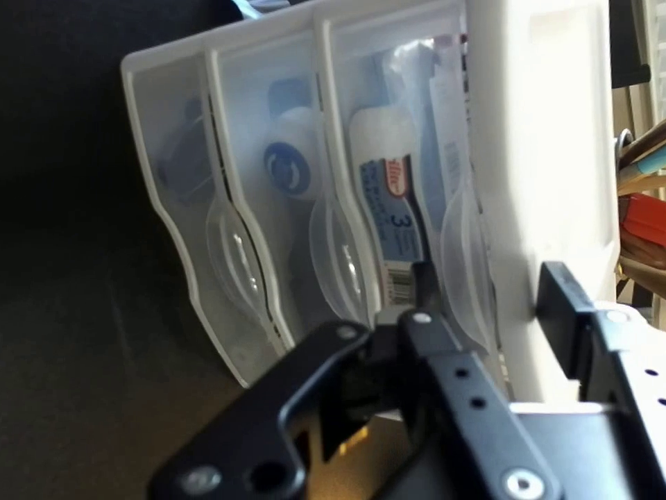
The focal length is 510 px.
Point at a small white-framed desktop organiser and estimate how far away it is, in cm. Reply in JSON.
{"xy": [373, 136], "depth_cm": 16.6}
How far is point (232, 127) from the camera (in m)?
0.198
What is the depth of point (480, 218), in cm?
15.7
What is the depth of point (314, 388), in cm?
10.0
